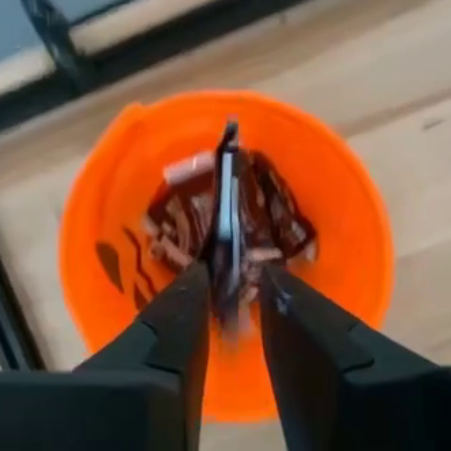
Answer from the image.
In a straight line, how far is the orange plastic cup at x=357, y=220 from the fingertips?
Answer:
0.107 m.
